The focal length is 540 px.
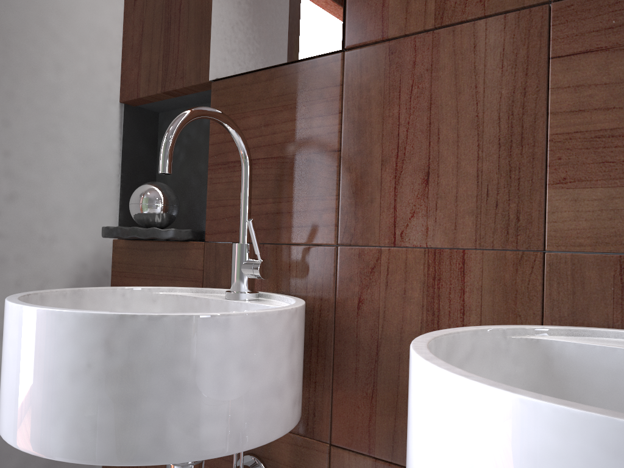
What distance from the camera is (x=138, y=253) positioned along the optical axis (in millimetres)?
1189

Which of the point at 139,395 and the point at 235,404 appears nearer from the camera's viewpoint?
the point at 139,395

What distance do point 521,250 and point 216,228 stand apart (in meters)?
0.57

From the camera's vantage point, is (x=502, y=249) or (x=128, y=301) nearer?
(x=502, y=249)

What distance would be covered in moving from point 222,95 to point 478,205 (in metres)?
0.56

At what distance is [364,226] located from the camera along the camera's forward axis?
84 centimetres

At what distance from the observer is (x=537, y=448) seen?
0.29 meters

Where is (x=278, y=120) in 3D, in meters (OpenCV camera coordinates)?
(-0.06, -0.20, 0.96)

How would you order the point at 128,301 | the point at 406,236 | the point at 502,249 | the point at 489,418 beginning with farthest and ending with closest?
the point at 128,301 > the point at 406,236 > the point at 502,249 > the point at 489,418

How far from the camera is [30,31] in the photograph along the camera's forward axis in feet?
3.60

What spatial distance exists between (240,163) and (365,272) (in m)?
0.34

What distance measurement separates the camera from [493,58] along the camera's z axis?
730mm

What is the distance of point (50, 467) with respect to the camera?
1.14 m

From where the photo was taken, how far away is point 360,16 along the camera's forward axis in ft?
2.83

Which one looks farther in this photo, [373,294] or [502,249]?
[373,294]

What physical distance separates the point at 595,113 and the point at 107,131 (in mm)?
1003

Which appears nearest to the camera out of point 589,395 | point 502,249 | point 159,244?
point 589,395

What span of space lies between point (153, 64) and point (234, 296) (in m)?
0.60

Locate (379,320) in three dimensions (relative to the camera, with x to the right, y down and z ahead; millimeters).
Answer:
(103, 131, 816)

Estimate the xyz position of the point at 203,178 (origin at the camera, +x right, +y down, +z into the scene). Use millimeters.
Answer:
(-249, -127, 1244)

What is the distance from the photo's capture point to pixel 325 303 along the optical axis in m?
0.88

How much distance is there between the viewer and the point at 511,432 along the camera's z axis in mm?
305

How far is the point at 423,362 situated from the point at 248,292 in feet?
1.79
